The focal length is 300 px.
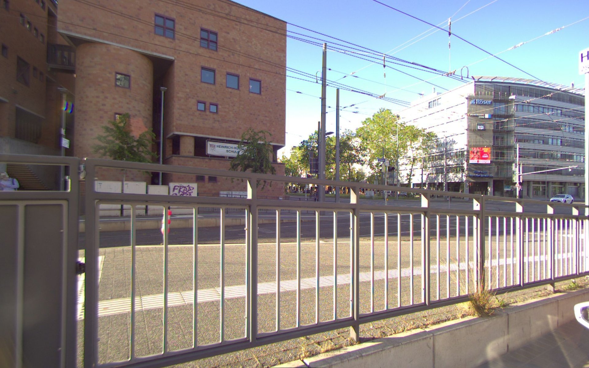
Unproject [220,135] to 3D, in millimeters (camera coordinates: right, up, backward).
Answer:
(-7700, 4904, -30399)

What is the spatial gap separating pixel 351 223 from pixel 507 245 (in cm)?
604

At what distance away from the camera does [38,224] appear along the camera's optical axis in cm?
872

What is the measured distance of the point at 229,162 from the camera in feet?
84.7

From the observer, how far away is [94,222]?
943 cm

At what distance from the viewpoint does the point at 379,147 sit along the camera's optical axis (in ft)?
214

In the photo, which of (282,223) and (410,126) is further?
(410,126)

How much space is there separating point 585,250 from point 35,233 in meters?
12.2

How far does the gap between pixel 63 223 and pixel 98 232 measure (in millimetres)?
1059

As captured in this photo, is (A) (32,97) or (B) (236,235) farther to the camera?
(A) (32,97)

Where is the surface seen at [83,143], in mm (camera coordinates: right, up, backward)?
(-17531, 3340, -24876)

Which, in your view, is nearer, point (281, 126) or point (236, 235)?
point (236, 235)

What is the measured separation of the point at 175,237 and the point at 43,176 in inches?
1118

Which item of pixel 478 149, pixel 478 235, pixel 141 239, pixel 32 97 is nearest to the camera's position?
pixel 141 239

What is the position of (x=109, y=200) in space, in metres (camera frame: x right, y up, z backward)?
(-7.41, -0.55, -11.93)

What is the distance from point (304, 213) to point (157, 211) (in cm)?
717

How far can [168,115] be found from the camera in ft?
95.3

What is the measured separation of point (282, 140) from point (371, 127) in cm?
4057

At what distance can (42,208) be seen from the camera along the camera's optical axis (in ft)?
36.5

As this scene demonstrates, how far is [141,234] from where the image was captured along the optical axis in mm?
8815

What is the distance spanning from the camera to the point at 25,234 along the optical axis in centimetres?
840

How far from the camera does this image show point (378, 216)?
15.6 meters

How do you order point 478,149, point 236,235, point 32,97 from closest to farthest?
1. point 236,235
2. point 32,97
3. point 478,149
